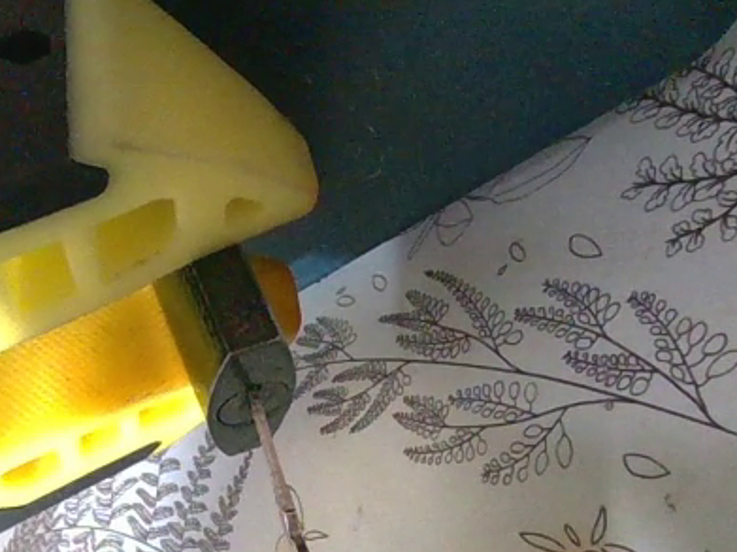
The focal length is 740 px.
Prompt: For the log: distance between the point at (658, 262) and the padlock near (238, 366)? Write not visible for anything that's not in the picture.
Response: 63 millimeters.

